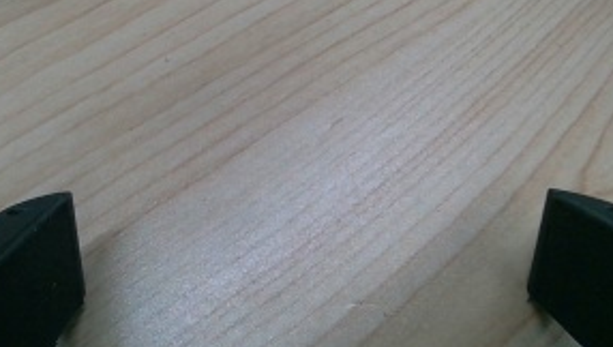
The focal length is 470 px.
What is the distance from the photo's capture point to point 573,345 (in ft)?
0.324

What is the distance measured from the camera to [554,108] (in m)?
0.140

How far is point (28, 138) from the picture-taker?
4.64 inches

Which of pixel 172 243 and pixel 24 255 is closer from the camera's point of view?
pixel 24 255

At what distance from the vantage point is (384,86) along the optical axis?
0.452 ft

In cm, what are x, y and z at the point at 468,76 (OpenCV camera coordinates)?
(4.7, -2.9, 14.3)

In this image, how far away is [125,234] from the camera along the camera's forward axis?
0.109m

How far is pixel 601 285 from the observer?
3.23 inches

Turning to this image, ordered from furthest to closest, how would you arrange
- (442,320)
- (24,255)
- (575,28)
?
(575,28)
(442,320)
(24,255)

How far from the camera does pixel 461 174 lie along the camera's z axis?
0.127m

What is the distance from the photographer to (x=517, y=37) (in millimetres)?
151

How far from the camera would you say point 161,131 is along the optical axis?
123 mm

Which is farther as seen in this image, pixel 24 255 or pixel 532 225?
pixel 532 225

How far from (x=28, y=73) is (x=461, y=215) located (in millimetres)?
125

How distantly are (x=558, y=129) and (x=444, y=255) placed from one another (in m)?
0.053

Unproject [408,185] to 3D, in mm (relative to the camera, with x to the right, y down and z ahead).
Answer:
(26, 3, 124)

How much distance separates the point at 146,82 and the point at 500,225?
0.335 ft

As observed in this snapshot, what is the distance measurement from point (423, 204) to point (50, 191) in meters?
0.095

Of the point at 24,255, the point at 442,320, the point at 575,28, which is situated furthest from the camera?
the point at 575,28

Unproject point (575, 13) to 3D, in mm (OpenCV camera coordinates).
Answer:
(84, -51, 157)

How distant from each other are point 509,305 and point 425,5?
3.72 inches

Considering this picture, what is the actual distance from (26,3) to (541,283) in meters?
0.160
